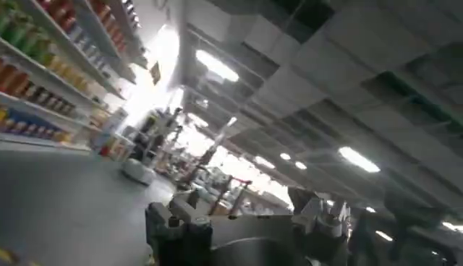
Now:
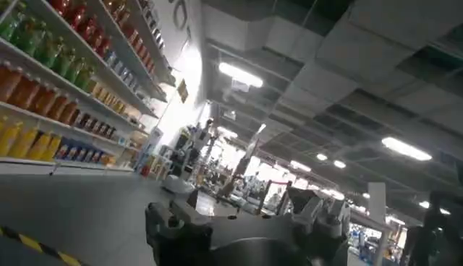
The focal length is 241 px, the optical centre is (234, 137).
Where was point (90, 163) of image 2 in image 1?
[41, 139]
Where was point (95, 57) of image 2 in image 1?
[56, 28]
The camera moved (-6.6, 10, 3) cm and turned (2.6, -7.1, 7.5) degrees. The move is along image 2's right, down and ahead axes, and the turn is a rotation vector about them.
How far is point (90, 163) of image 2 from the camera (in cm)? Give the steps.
In image 1: (41, 139)
Lens distortion: small
Without the rotation = (41, 139) rotated by (-2.6, 7.1, -7.5) degrees = (88, 171)
Shift in y = 171 - 163 = 8 px, too small to triangulate
Estimated depth ≈ 303.9 cm
